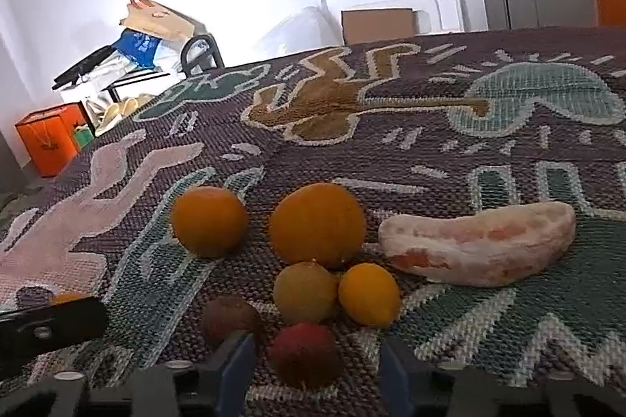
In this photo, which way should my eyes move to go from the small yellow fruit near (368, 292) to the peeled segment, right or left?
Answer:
Right.
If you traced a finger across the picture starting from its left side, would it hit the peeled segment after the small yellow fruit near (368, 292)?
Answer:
Yes.
